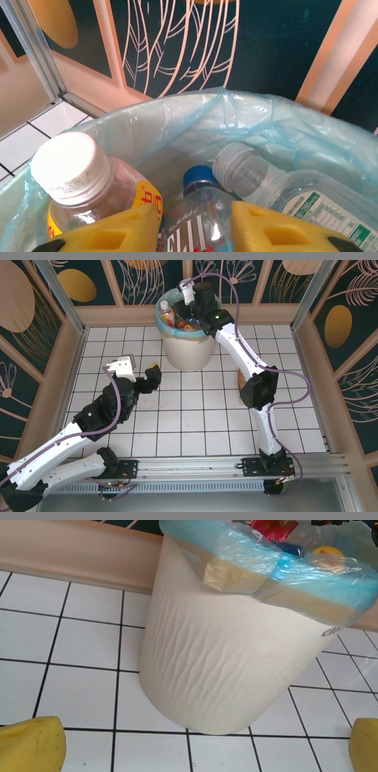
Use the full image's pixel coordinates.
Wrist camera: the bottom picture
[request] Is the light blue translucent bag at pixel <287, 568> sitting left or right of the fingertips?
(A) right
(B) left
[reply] (A)
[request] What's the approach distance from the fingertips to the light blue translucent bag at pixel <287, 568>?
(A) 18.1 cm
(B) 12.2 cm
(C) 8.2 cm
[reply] (A)
